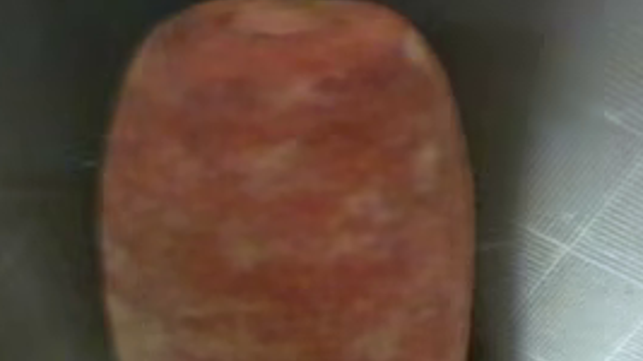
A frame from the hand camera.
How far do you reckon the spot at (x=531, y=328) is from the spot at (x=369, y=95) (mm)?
37 millimetres
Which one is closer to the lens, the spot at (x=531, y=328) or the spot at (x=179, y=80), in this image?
The spot at (x=179, y=80)
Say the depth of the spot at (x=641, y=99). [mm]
66 millimetres
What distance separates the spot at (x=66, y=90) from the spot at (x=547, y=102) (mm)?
39 millimetres
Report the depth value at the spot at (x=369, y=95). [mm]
52 millimetres
